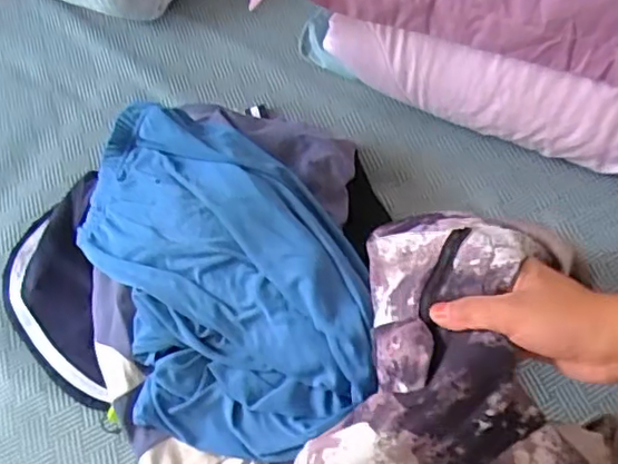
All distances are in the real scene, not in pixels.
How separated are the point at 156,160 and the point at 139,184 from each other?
1.25 inches

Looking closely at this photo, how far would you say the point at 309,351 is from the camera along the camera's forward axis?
2.072ft

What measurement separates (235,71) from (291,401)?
49.3 centimetres

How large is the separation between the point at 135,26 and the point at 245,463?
622 millimetres

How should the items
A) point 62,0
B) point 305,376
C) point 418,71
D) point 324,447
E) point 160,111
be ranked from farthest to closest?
point 62,0 > point 418,71 > point 160,111 > point 305,376 > point 324,447

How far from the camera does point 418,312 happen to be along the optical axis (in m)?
0.490

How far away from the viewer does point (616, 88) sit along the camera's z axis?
28.24 inches

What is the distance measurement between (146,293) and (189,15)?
19.55 inches

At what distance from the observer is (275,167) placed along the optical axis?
71.7cm

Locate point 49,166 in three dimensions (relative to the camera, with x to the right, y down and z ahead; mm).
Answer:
(-332, -84, 874)

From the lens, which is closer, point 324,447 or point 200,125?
point 324,447

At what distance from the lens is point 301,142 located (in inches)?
29.59

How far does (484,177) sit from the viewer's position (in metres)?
0.831

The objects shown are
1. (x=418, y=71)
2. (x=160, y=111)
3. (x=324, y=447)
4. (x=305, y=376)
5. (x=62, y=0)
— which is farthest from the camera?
(x=62, y=0)

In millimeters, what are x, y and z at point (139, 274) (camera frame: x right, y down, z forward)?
(-169, 42, 684)

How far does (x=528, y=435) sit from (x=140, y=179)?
0.459m

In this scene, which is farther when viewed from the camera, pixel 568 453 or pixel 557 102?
pixel 557 102

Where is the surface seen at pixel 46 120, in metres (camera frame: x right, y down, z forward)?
(-0.354, -0.150, 0.920)

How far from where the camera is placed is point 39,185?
0.854m

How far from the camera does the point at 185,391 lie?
66.4cm

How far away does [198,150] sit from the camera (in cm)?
71.1

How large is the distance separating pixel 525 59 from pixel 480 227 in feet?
0.981

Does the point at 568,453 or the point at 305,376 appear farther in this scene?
the point at 305,376
